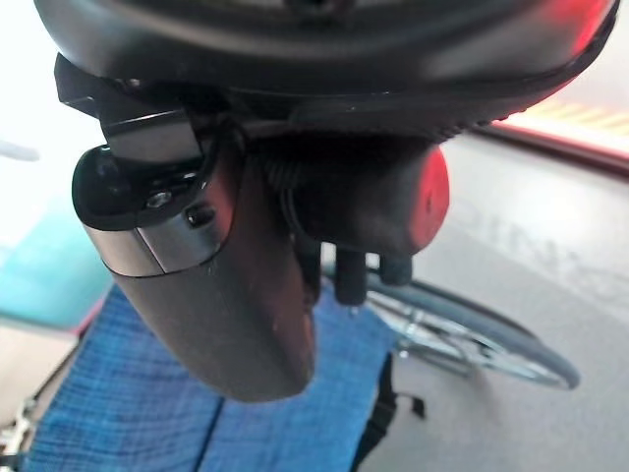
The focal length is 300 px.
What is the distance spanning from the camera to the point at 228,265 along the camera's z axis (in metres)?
0.06

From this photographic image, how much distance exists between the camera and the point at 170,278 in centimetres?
6.2

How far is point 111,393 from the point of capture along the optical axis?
13.9 centimetres

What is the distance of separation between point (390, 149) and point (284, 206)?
0.101ft

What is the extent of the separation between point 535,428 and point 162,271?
2.281 ft

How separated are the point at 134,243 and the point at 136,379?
125 mm

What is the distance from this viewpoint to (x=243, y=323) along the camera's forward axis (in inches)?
2.80

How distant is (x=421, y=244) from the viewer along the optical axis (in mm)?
82

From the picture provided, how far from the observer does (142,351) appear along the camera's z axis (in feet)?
0.47

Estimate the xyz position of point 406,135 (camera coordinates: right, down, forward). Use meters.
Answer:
(0.021, -0.025, 0.068)

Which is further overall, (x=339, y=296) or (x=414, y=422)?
(x=414, y=422)

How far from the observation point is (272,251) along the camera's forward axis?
7.4 centimetres

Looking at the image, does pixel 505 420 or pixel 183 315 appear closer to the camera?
pixel 183 315

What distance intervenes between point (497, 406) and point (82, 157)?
71.8 cm

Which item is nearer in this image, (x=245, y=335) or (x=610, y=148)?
(x=245, y=335)

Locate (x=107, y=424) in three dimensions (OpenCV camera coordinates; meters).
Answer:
(-0.099, 0.087, 0.142)

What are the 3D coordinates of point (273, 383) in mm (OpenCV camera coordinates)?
(-11, 40, 85)

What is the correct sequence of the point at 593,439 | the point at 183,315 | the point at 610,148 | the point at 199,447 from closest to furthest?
the point at 183,315, the point at 199,447, the point at 593,439, the point at 610,148

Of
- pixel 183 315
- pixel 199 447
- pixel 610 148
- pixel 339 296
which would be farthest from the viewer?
pixel 610 148

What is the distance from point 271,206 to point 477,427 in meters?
0.69

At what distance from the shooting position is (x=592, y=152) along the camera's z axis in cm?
64.9

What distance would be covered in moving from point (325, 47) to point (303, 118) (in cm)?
1.5

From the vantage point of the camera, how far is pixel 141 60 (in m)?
0.05
